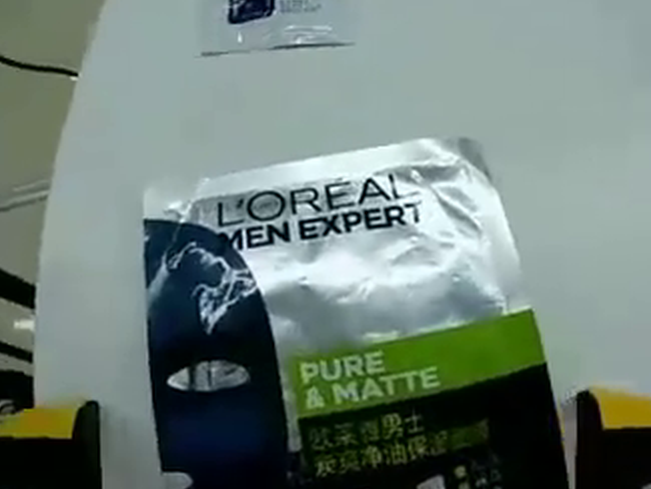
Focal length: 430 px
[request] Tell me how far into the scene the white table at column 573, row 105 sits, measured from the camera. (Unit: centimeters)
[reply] Approx. 15.0 cm.
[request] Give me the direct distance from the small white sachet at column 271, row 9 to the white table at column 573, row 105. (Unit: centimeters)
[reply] Approx. 14.2 cm.
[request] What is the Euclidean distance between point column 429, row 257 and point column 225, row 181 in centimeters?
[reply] Approx. 7.2 cm.
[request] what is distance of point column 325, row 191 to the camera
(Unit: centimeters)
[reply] Approx. 13.8 cm.
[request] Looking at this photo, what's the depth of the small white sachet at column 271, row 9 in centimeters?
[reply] Approx. 17.1 cm.
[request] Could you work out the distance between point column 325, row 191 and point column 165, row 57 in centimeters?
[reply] Approx. 9.9 cm.
